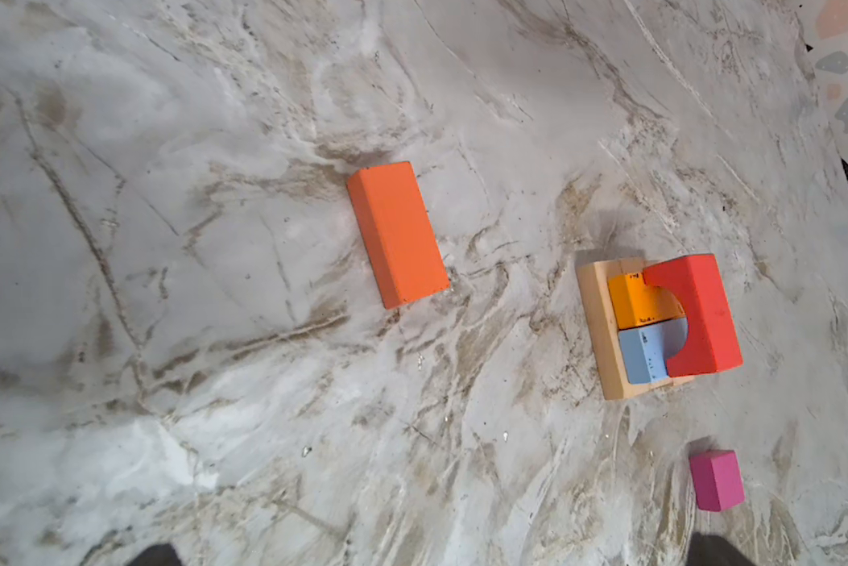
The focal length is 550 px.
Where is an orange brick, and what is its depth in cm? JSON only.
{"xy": [386, 192], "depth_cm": 24.9}
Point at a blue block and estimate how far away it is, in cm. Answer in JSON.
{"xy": [649, 343], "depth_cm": 30.9}
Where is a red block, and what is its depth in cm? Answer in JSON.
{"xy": [692, 276], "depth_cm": 29.8}
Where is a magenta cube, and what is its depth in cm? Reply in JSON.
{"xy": [713, 468], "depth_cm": 34.1}
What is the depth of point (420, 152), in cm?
28.5
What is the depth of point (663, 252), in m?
0.39
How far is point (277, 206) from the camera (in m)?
0.23
